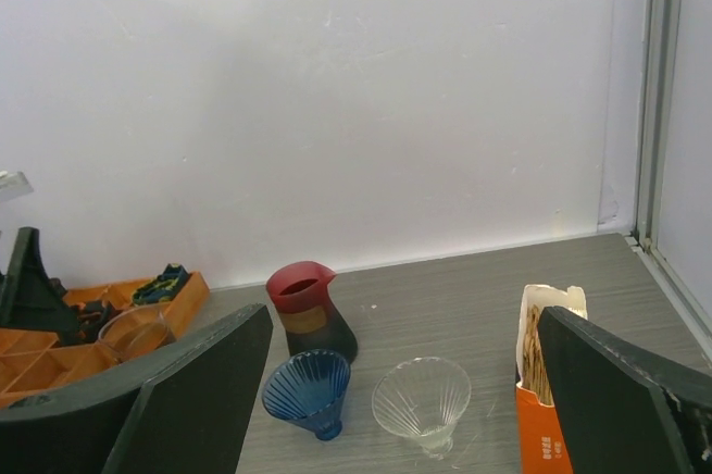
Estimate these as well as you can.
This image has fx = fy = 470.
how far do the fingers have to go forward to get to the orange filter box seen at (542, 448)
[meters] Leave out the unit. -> 0.046
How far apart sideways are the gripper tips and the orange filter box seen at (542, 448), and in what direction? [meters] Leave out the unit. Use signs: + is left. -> -0.112
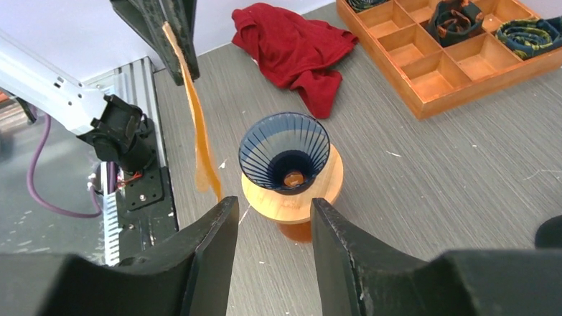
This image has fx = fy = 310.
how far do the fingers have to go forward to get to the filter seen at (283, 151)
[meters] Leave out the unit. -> 0.174
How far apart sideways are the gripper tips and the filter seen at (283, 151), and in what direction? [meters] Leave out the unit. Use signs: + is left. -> -0.010
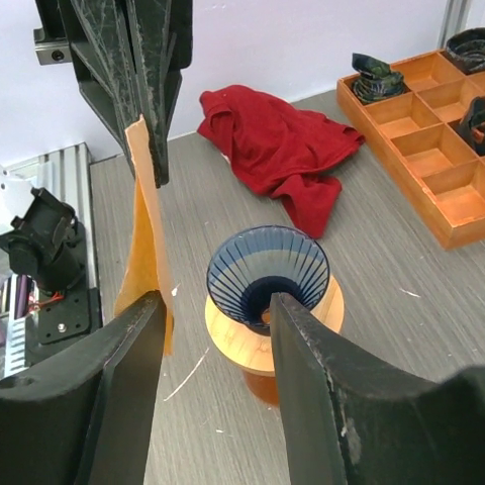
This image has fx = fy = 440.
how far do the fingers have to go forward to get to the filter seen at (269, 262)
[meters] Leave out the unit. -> 0.155
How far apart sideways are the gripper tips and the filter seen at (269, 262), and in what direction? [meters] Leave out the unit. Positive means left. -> -0.043
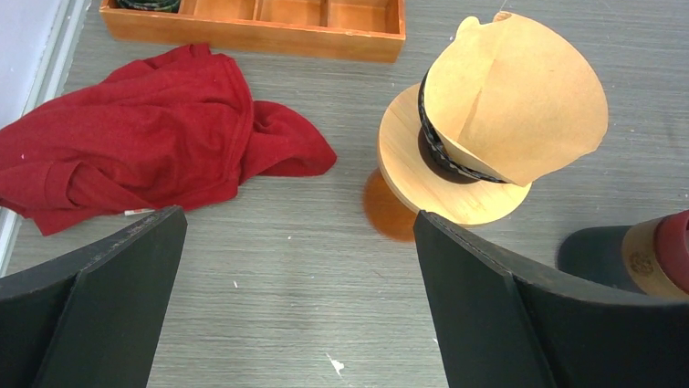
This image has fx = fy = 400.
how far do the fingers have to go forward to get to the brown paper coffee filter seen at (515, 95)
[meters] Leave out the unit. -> 0.127
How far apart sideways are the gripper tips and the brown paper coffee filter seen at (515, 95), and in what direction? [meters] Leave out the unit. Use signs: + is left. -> -0.145
